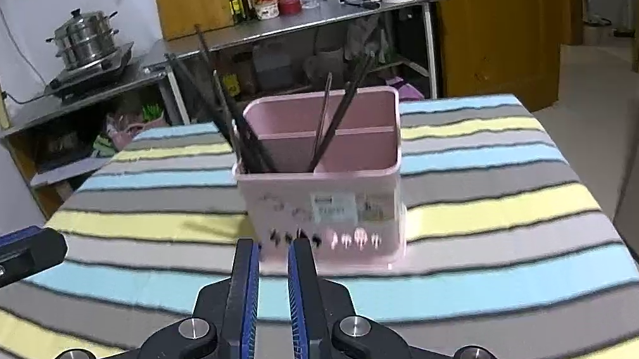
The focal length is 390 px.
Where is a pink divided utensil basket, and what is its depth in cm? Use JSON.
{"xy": [347, 204], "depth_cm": 32.0}
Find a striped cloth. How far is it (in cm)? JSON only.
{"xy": [513, 264], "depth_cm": 29.0}
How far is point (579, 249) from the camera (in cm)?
26.7
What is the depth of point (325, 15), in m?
1.366
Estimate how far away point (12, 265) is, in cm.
14.1
